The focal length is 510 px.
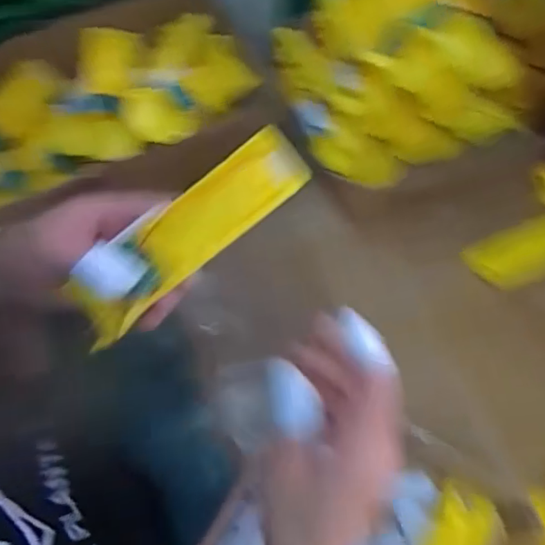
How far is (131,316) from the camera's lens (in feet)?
1.01

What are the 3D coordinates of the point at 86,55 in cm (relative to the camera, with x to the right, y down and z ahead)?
(-19.2, -22.4, 52.8)

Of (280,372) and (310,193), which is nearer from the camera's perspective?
(280,372)

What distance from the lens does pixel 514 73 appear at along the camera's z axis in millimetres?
513

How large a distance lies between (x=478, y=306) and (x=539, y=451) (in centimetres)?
14.0

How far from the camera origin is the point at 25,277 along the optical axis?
324 millimetres

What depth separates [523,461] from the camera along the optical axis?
0.46 m

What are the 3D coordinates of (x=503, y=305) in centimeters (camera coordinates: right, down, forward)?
(22.6, 3.2, 50.0)

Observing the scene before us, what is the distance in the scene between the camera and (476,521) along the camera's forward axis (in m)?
0.41

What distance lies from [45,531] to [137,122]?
1.073ft

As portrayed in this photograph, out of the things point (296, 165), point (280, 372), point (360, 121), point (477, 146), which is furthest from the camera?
point (477, 146)

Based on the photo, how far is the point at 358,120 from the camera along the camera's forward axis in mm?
484

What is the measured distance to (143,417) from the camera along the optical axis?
1.582 ft

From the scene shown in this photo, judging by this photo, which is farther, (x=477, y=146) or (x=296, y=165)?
(x=477, y=146)

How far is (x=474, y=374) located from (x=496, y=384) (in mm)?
21

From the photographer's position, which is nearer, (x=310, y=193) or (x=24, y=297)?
(x=24, y=297)

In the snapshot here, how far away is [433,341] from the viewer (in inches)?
20.59

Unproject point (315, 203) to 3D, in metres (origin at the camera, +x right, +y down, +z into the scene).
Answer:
(0.042, -0.067, 0.500)

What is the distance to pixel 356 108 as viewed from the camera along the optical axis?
48.0 cm

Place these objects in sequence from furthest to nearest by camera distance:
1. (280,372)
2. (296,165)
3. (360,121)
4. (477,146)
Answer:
(477,146), (360,121), (296,165), (280,372)

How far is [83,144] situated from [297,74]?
0.23m

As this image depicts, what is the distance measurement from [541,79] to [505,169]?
10.4 centimetres

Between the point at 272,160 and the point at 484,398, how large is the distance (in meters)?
0.34
